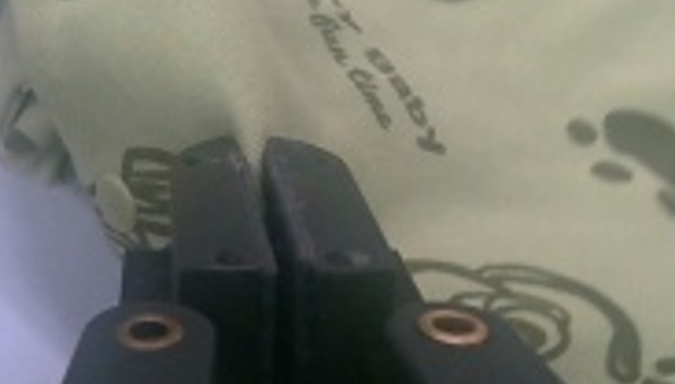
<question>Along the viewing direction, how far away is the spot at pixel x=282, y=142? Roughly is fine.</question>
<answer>121 mm</answer>
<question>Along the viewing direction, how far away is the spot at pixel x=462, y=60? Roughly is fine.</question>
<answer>190 mm</answer>
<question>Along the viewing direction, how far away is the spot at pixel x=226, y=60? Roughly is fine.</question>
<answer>128 mm</answer>
